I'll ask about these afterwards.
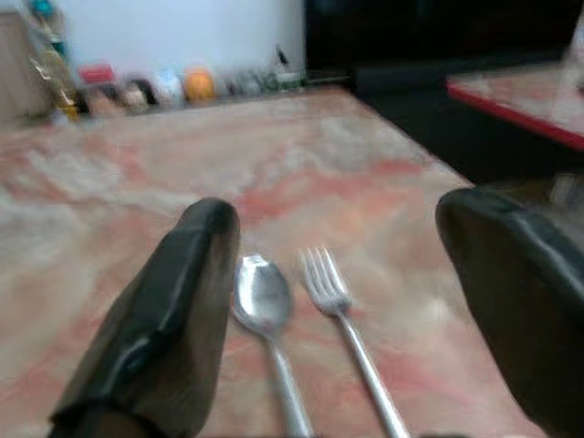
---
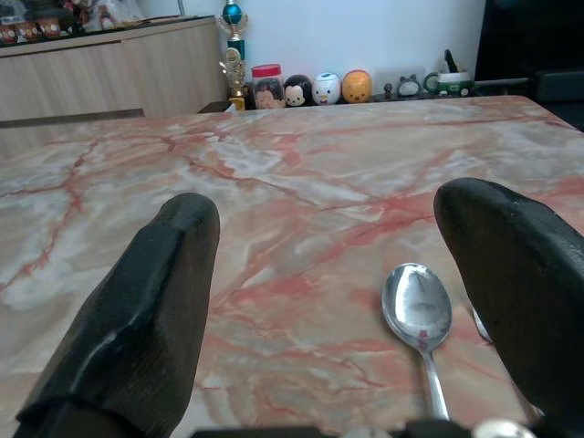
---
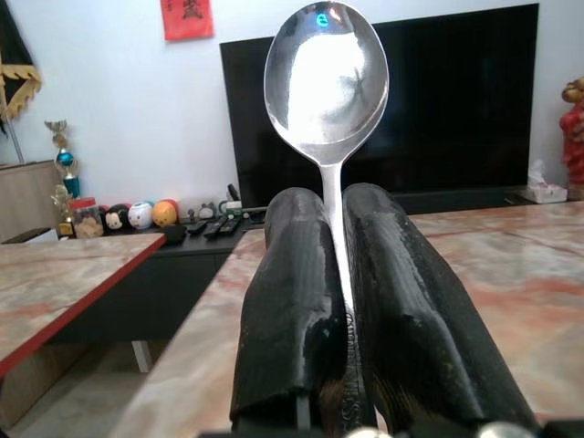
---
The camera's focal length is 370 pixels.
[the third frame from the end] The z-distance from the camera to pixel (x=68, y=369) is 22 cm.
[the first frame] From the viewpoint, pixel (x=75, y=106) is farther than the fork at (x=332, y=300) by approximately 93 cm.
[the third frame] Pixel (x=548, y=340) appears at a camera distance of 35 cm.
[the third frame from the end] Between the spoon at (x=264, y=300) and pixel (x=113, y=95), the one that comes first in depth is the spoon at (x=264, y=300).
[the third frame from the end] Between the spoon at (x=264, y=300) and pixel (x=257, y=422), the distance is 7 cm.
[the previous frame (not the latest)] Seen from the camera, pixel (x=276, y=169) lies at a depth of 46 cm.
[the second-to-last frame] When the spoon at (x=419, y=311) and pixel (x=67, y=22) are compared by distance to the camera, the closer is the spoon at (x=419, y=311).
